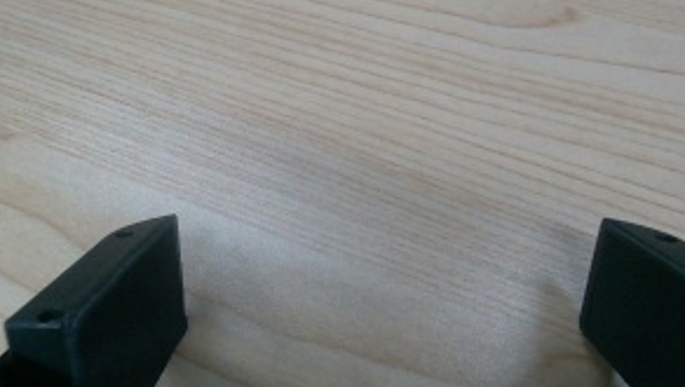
Guess how far the surface at (261, 125) is from the lens. Answer in cm.

Around 12.7 cm

What's the z-distance of the surface at (665, 195) from the camera? Answer in cm.

Around 11.8 cm

For this image, determine the depth of the surface at (287, 292). Answer in cm.

Around 10.6 cm

Does the surface at (254, 343) sit beyond the 4 cm mark from the camera? True or false?

True

closer one? the surface at (209, 146) / the surface at (50, 345)

The surface at (50, 345)

I need the actual distance from the surface at (324, 329) to the surface at (665, 195), not the on-screen one. Answer in cm.

Around 8.4 cm

